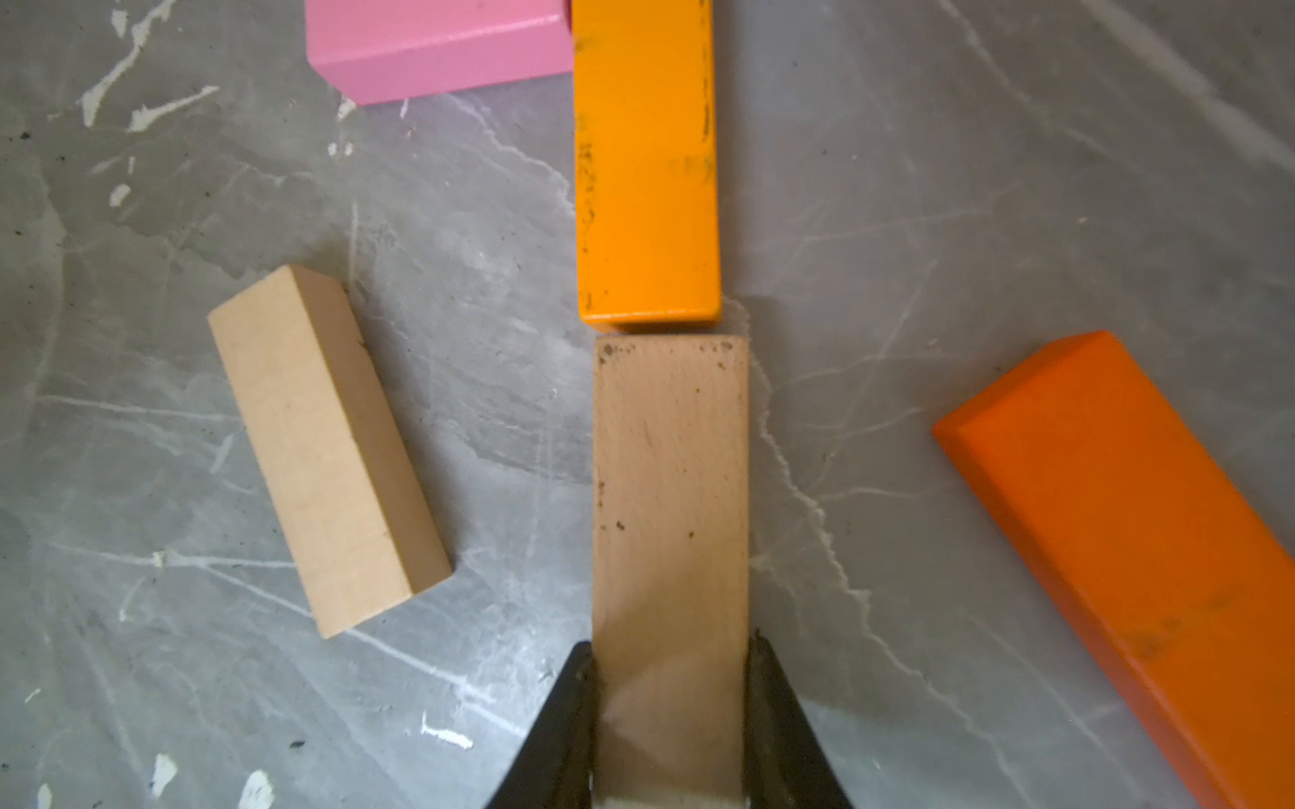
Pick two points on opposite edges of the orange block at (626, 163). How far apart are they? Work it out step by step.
Actual span ≈ 2.9 cm
Opposite edges: (575, 165), (716, 161)
Apparent span = sqrt((716 - 575)^2 + (165 - 161)^2) = 141 px
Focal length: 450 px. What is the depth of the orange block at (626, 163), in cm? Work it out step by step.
Distance = focal length * actual span / apparent span = 450 * 2.9 / 141 = 9.3 cm
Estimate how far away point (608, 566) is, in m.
0.084
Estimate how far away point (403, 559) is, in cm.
9.7
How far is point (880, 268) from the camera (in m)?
0.095
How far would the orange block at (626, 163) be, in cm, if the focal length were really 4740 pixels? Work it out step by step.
Distance = focal length * actual span / apparent span = 4740 * 2.9 / 141 = 97.5 cm
